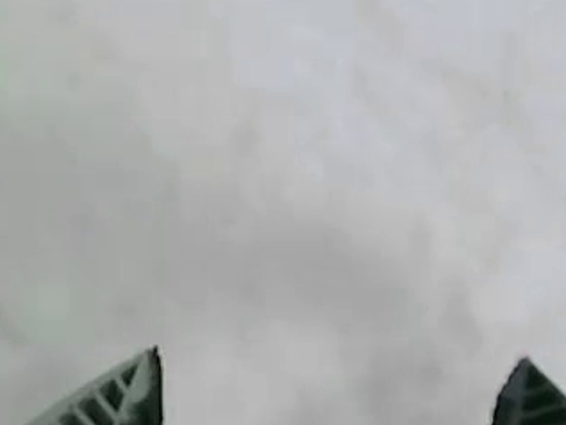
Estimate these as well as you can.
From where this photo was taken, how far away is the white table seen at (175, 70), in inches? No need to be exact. ~5 inches
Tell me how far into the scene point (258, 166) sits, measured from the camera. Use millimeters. ~131 millimeters
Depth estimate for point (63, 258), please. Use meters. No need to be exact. ~0.13 meters
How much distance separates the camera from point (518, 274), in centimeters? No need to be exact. ~13 centimeters
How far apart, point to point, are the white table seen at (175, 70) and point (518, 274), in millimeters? ~63 millimeters
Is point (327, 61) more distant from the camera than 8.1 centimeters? yes
